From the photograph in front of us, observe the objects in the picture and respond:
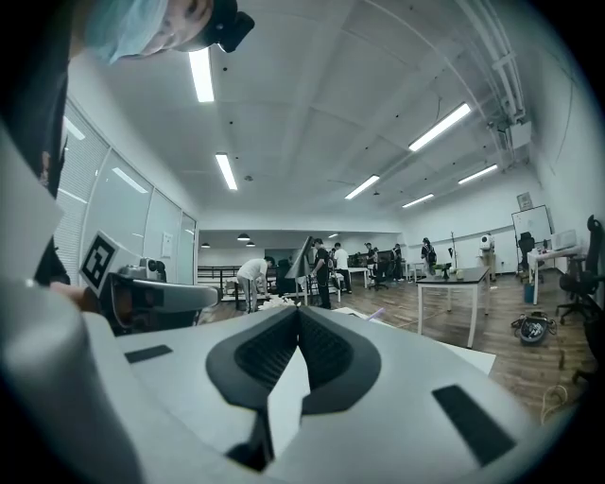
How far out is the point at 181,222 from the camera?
2.710m

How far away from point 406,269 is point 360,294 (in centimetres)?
285.3

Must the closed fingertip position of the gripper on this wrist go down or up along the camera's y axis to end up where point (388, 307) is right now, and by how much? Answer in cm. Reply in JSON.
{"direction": "down", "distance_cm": 138.1}

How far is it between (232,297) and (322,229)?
3677mm

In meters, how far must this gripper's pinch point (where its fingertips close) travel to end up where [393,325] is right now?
2.554

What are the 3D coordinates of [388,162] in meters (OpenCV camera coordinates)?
(2.324, -2.123, 3.309)

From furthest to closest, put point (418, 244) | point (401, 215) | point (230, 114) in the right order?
point (401, 215), point (418, 244), point (230, 114)

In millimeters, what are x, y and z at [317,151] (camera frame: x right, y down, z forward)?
(340, -2170, 3204)

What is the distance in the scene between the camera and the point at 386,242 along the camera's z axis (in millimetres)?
5689

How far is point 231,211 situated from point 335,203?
3705 millimetres

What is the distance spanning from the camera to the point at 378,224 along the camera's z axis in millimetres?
5611

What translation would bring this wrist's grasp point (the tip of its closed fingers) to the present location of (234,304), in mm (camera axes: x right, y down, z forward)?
(-1821, 1700, 3303)

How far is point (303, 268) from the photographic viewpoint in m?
0.768

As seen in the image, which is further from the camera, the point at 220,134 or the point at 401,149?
the point at 401,149

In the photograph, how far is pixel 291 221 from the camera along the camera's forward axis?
188.66 inches

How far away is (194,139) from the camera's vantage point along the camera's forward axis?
227.8cm

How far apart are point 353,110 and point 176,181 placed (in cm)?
406.4

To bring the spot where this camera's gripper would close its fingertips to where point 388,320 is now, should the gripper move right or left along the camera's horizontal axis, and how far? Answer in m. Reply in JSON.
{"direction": "right", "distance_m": 1.415}

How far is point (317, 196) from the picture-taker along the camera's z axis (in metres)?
5.133

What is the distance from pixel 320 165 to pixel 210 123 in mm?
2873

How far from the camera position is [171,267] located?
231.4 cm

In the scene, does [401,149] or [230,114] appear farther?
[401,149]

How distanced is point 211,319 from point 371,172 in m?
5.527

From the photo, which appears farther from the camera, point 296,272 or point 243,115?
point 243,115

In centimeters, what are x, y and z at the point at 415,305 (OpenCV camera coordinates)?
(236.5, 140.6, 240.0)

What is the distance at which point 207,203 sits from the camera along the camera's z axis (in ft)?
13.357

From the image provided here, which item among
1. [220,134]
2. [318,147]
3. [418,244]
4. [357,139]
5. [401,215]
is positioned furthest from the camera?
[401,215]
